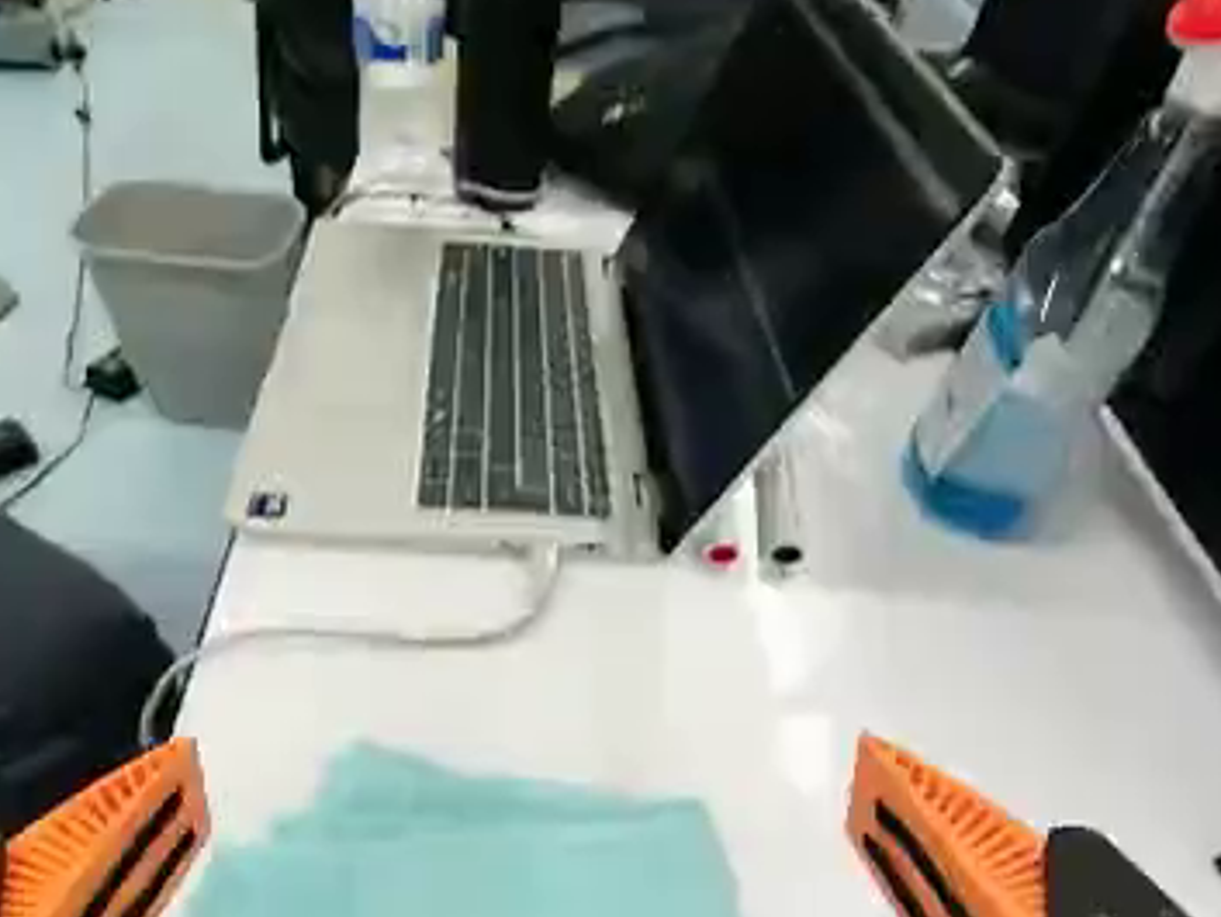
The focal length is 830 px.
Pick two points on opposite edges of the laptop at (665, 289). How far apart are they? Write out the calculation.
Real size: about 35.5 cm
Endpoints: (254, 531), (967, 112)
Apparent size = sqrt((967 - 254)^2 + (531 - 112)^2) = 827 px
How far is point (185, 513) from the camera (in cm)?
144.7
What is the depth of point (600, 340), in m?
0.547
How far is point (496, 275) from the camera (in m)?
0.587
